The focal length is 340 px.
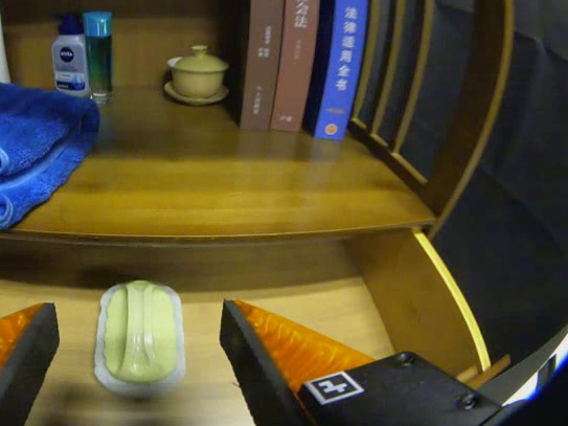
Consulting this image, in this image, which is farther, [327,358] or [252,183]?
[252,183]

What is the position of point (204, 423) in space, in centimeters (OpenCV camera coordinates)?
(-3.9, 19.9, 22.8)

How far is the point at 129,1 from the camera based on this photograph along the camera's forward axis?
356mm

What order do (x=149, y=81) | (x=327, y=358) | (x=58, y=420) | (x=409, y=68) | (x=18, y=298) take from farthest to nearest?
1. (x=149, y=81)
2. (x=409, y=68)
3. (x=18, y=298)
4. (x=58, y=420)
5. (x=327, y=358)

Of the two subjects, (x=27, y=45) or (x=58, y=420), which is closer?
(x=58, y=420)

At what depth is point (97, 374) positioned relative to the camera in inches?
8.74

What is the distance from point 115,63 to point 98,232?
361 mm

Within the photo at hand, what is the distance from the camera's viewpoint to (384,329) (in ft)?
1.107

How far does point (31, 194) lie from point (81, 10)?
359 mm

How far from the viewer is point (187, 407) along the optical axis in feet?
0.771

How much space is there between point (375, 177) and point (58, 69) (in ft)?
1.432

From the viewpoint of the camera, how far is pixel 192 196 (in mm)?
265

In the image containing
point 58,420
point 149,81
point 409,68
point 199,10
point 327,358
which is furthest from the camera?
point 149,81

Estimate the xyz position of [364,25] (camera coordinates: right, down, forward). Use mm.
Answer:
(110, -217, 316)

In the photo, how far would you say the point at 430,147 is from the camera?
1.189ft

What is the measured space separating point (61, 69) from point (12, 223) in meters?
0.317

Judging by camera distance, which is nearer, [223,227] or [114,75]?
[223,227]

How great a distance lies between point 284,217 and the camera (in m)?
0.269

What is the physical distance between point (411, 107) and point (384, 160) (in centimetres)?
7.6

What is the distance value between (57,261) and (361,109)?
1.349 ft

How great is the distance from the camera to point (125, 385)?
0.728 ft

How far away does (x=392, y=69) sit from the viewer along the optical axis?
34.7cm

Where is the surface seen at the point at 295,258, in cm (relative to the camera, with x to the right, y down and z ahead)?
(1.6, 5.8, 39.4)
